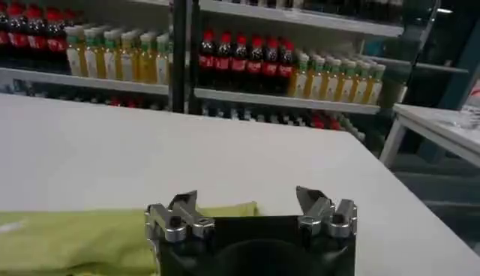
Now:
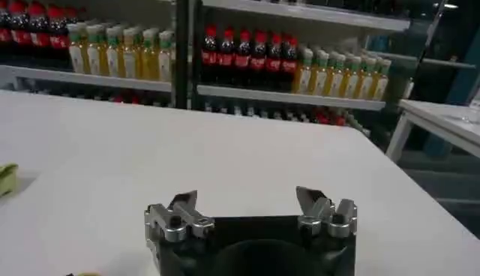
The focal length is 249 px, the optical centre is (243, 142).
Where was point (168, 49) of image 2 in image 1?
[165, 52]
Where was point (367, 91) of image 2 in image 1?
[362, 96]
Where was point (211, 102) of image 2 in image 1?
[208, 105]
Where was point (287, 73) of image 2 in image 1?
[283, 77]
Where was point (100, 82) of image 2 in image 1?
[96, 85]
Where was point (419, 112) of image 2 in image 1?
[413, 117]
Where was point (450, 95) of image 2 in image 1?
[443, 100]
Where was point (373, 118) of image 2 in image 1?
[367, 121]
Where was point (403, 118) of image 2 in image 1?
[397, 122]
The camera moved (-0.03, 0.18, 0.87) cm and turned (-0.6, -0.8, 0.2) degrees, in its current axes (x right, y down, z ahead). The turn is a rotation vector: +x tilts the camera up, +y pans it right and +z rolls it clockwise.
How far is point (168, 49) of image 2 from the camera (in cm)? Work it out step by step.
Same point in image 1: (165, 52)
Lens distortion: small
With the camera's turn undone = (165, 52) rotated by (0.6, 0.8, -0.2) degrees = (168, 50)
Parallax in y = 50 − 49 = 1 px, too small to triangulate
Estimated depth ≈ 107.2 cm
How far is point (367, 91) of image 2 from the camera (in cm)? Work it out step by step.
Same point in image 1: (362, 96)
Lens distortion: small
With the camera's turn undone = (362, 96) rotated by (0.6, 0.8, -0.2) degrees = (366, 93)
Parallax in y = 93 − 91 = 2 px, too small to triangulate
Estimated depth ≈ 117.8 cm
